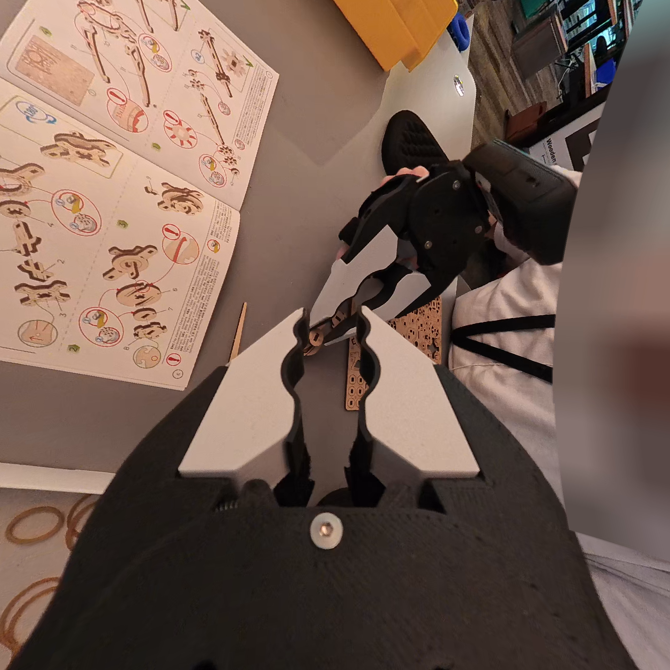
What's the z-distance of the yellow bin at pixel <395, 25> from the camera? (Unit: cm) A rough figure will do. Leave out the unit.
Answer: 33
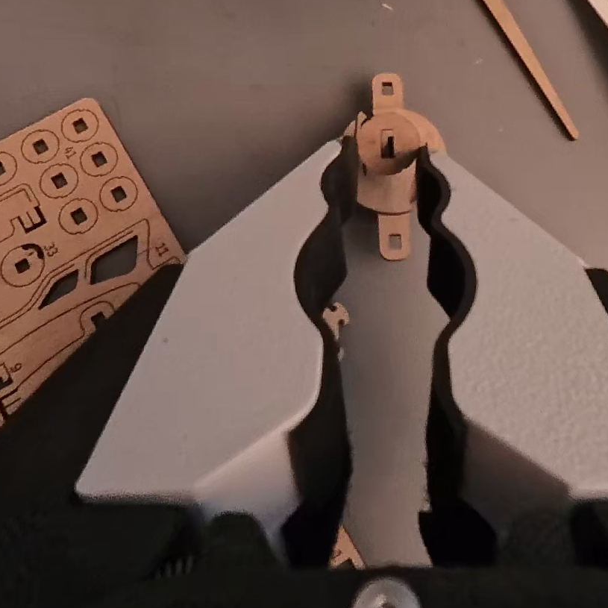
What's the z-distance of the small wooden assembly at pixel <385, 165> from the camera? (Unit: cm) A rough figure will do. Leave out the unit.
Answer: 15
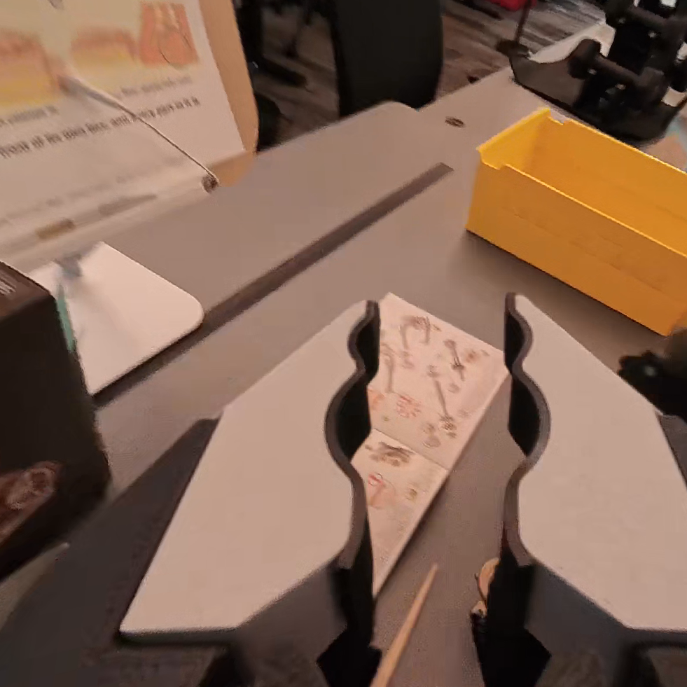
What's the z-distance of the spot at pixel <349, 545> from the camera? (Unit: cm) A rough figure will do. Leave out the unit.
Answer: 7
